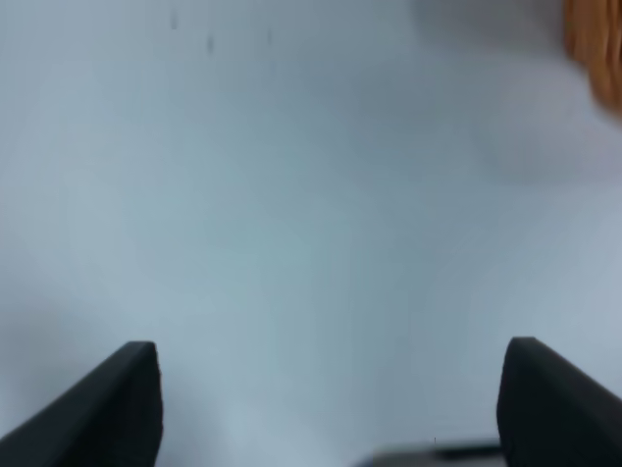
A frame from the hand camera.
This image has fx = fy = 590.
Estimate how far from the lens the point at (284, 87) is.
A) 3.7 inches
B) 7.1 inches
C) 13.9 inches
C
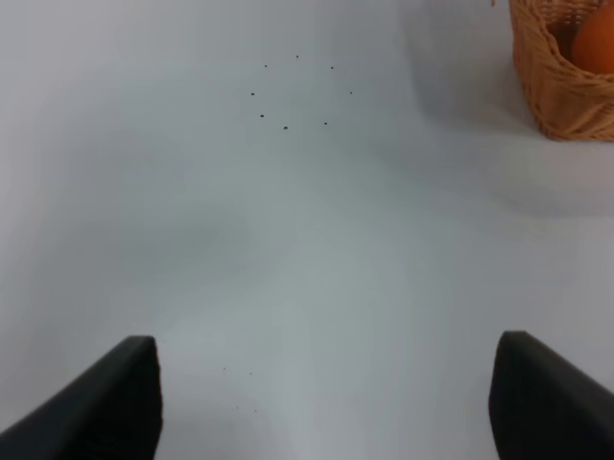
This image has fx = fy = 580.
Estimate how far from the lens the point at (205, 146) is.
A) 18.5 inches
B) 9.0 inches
A
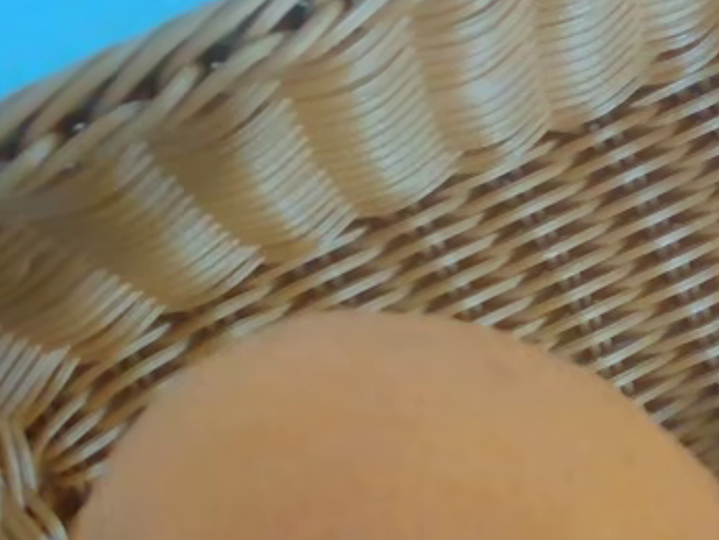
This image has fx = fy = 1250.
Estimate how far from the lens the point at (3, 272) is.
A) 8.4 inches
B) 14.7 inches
A
